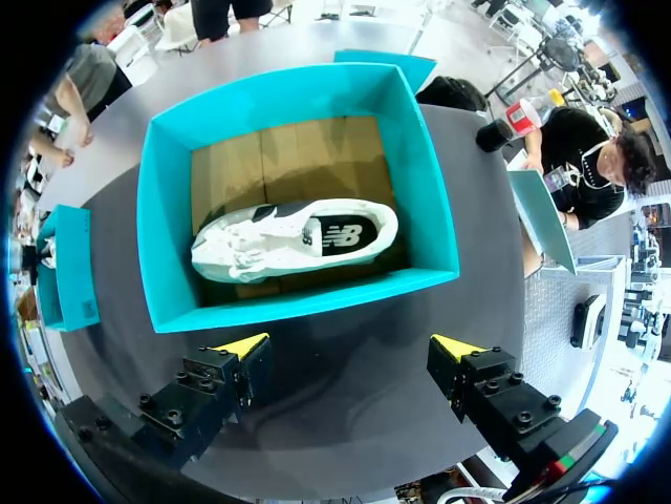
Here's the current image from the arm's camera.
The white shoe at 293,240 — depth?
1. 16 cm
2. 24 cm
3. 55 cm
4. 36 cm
2.
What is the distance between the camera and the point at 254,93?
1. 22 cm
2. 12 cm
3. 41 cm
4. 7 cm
1.
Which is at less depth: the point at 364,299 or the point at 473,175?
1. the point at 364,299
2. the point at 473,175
1.
